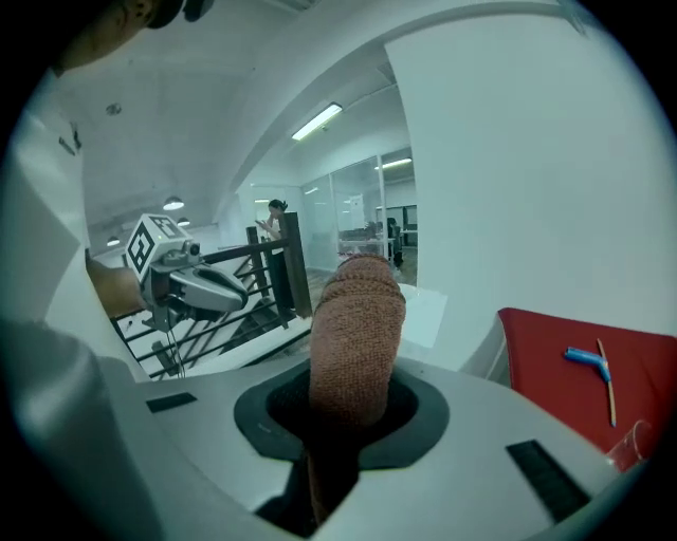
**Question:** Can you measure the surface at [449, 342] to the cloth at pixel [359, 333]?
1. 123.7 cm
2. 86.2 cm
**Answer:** 2

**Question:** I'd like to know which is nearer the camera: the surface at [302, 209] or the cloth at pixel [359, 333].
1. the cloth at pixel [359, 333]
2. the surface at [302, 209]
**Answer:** 1

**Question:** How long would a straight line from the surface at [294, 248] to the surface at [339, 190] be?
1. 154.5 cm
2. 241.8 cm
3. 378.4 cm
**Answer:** 2

